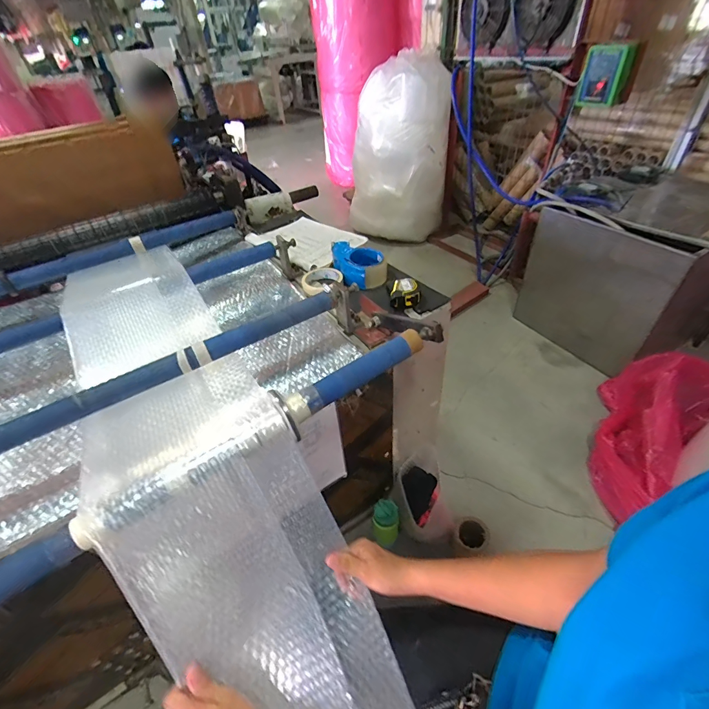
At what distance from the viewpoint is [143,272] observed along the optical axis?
0.789 metres

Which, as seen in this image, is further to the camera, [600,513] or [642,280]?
[642,280]

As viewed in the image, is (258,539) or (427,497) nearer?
(258,539)

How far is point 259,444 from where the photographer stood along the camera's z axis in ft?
1.453

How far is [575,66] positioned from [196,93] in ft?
4.418

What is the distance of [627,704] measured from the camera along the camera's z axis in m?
0.222

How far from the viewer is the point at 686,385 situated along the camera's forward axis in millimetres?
1302

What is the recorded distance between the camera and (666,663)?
0.208 meters

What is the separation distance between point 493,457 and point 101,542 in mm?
1238

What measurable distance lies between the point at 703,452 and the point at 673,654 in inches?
46.85

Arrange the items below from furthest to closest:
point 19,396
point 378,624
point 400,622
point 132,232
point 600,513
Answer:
1. point 600,513
2. point 132,232
3. point 19,396
4. point 400,622
5. point 378,624

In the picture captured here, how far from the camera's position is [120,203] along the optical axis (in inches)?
40.97

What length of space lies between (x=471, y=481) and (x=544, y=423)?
424 millimetres

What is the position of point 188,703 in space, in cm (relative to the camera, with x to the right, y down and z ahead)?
(-17.5, 36.9, 38.2)

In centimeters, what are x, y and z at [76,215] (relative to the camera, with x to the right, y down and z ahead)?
(-77.6, -38.7, 100.7)

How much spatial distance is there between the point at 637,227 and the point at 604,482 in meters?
0.924

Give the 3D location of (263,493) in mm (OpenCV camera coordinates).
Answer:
(-111, 169, 439)

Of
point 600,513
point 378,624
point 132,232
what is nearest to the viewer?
point 378,624

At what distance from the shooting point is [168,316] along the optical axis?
655mm

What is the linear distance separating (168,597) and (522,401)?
4.746 feet

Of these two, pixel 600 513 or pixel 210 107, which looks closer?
pixel 210 107

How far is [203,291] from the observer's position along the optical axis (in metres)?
0.873

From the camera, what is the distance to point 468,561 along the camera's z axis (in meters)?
0.439
